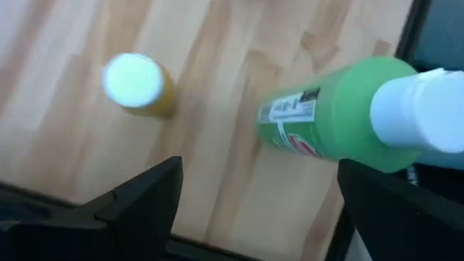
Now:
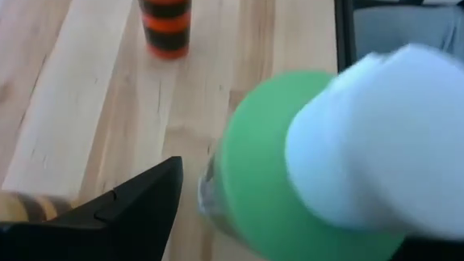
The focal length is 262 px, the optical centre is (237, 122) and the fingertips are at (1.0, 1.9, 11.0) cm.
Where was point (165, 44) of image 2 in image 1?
out of view
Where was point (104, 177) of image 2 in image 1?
[197, 75]
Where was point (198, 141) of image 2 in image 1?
[270, 66]
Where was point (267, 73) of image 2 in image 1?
[339, 23]
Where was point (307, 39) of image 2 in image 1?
[385, 0]
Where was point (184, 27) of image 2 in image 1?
out of view
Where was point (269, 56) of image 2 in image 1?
[346, 8]
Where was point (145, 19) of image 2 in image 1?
out of view
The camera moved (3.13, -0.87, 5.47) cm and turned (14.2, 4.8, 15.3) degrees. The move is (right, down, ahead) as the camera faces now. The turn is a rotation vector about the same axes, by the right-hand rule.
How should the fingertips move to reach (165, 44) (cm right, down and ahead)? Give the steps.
Match in image 1: out of view, so can't triangulate
Estimated depth: about 18.8 cm
Right of the camera = (x - centre x) * depth / focal length = (165 - 237) * 18.8 / 262 = -5.2 cm
Down from the camera = (y - centre y) * depth / focal length = (44 - 122) * 18.8 / 262 = -5.6 cm
Offset = (right, down, depth) - fingertips = (-5.2, -5.6, 18.8) - (1.0, 1.9, 11.0) = (-6.2, -7.5, 7.8) cm
Would the fingertips close on that exact spot? no
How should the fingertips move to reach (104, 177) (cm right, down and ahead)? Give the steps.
Match in image 1: (197, 75)
Lens distortion: small
With the camera's turn undone = (197, 75) rotated by (-14.2, -4.8, -15.3) degrees = (172, 155)
Parallax in x = 172 - 104 = 68 px
Pixels from centre = 172 - 237 = -65 px
Depth = (focal length * move right - pixels from centre * move ahead) / parallax = (262 * 3.13 - (-65) * 5.47) / 68 = (820.06 - (-355.55)) / 68 = 1175.61 / 68 = 17.3 cm
Right of the camera = (x - centre x) * depth / focal length = (104 - 237) * 17.3 / 262 = -8.8 cm
Down from the camera = (y - centre y) * depth / focal length = (177 - 122) * 17.3 / 262 = 3.6 cm
Offset = (right, down, depth) - fingertips = (-8.8, 3.6, 17.3) - (1.0, 1.9, 11.0) = (-9.8, 1.7, 6.3) cm
Would the fingertips close on that exact spot? no
